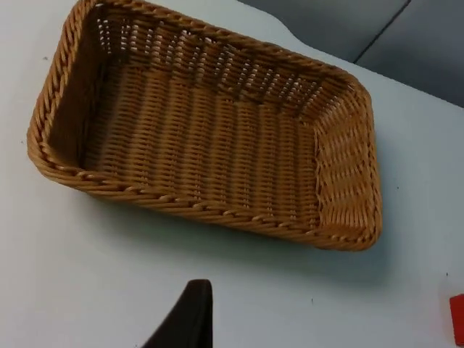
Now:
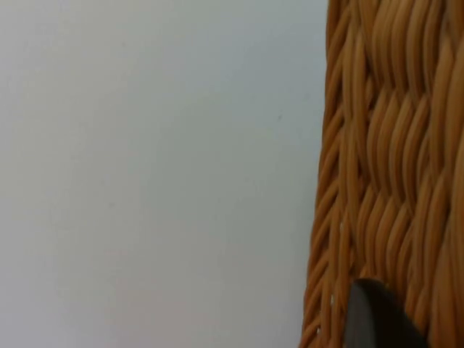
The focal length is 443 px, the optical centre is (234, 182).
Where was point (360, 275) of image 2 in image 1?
moved
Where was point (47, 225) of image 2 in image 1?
out of view
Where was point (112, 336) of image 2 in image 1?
out of view
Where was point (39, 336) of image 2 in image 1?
out of view
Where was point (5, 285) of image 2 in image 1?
out of view
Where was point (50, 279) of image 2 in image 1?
out of view
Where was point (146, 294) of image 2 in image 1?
out of view
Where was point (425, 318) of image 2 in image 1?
on the gripper
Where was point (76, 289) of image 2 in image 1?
out of view
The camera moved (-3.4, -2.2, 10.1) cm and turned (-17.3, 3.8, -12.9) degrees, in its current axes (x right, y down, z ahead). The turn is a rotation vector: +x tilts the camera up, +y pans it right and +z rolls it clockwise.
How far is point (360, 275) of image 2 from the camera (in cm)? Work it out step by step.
Match in image 1: it moved, so can't triangulate
Estimated depth: about 11.8 cm
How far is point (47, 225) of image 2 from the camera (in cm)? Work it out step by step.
Match in image 1: out of view, so can't triangulate
Estimated depth: about 24.0 cm
